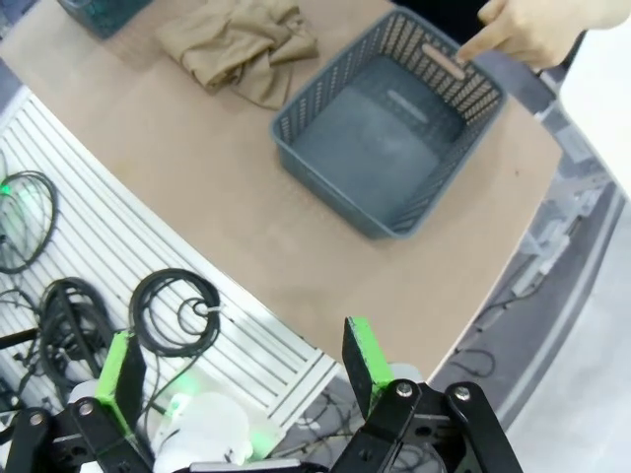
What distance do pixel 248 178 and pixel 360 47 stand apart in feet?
0.883

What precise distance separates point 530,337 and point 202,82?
172.9 centimetres

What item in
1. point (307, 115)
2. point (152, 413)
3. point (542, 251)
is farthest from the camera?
point (542, 251)

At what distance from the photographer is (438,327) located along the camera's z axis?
1.798 feet

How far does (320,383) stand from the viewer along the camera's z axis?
2.195 feet

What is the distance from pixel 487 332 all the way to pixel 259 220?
1379 mm

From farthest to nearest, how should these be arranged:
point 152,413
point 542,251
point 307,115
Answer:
point 542,251, point 152,413, point 307,115

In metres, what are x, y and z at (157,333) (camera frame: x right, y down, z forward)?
(-0.318, 0.177, 0.652)

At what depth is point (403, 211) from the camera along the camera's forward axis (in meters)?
0.546

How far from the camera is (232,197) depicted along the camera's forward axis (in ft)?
1.792

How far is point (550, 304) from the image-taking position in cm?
150.5

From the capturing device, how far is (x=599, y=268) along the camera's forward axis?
1.443 meters

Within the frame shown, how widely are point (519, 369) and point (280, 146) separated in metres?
1.625

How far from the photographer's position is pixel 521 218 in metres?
0.574

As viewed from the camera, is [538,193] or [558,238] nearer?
[538,193]

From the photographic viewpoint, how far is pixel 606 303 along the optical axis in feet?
4.112

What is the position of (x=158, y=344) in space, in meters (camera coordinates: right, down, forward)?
(-0.314, 0.198, 0.645)

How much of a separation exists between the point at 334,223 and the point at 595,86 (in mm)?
762

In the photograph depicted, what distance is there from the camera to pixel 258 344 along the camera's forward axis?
66.3cm

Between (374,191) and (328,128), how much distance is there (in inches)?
5.06

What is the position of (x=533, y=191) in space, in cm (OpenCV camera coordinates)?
(41.2, -10.1, 58.1)

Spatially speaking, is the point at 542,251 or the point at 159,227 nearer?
the point at 159,227
